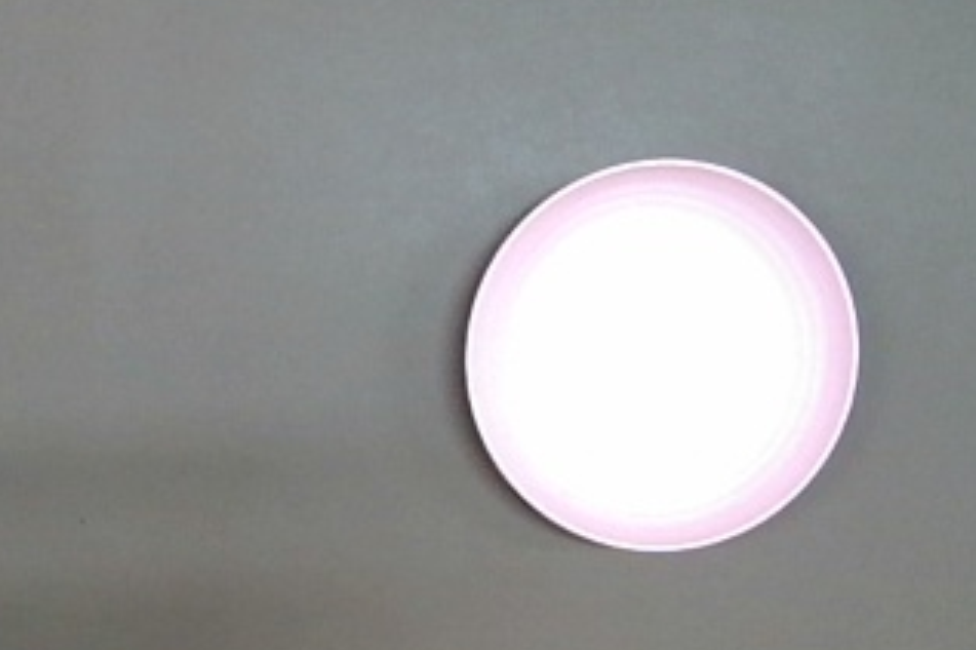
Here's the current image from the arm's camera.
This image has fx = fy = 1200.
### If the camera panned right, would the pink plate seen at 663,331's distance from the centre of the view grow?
No.

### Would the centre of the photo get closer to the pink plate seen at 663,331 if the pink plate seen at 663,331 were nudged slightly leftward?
Yes.

